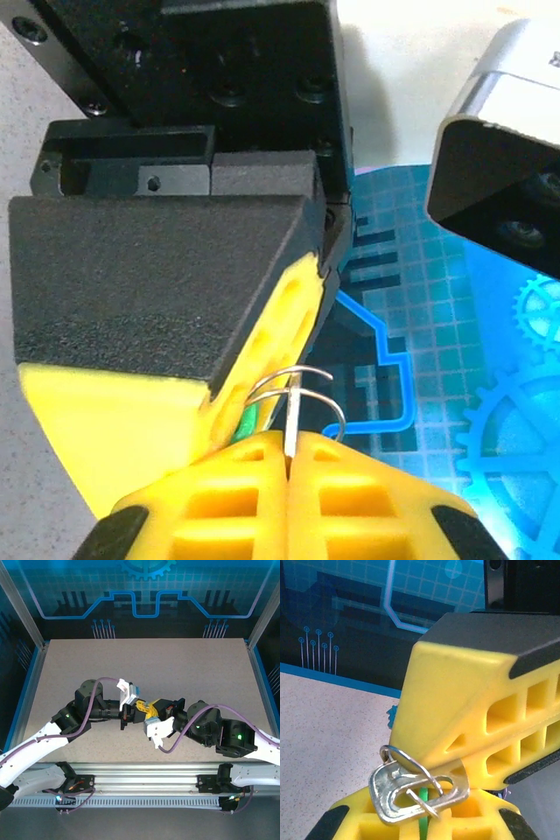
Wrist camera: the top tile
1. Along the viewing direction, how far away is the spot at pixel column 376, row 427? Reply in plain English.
It's about 70.4 cm away.
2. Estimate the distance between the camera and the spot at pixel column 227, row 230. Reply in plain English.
It's roughly 7.8 cm from the lens.
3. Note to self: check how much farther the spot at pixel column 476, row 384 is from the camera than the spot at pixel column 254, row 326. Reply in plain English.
My estimate is 59.4 cm.
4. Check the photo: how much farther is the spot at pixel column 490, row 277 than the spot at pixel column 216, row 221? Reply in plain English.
Just about 63.7 cm.
